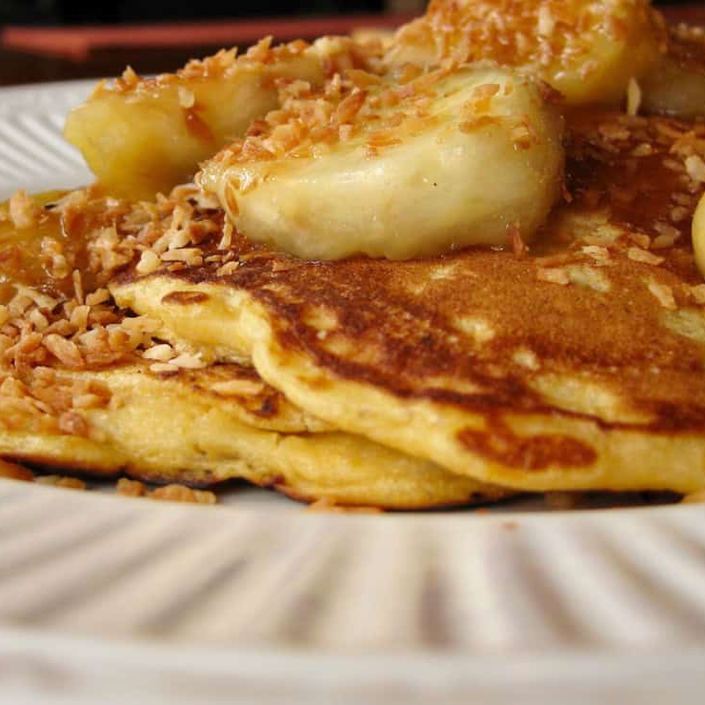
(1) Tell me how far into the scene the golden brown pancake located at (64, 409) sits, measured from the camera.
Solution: 0.187 meters.
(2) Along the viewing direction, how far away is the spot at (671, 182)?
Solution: 0.205 meters.
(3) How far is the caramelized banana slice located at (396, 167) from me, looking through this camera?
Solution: 0.188 meters.
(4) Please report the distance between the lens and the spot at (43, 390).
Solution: 0.190 meters.
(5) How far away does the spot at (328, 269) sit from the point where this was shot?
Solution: 0.193 meters.
